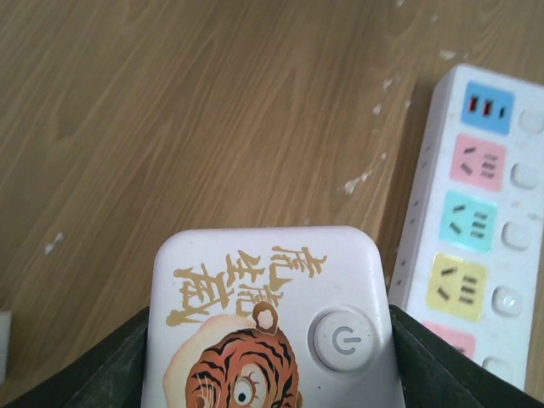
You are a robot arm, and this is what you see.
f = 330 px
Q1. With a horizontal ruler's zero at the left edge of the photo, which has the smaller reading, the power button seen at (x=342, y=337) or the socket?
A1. the power button

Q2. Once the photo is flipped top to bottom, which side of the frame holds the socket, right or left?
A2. right

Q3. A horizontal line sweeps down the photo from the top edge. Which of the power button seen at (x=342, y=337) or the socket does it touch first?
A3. the socket

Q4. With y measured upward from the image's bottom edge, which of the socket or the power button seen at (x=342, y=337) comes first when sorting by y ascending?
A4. the power button

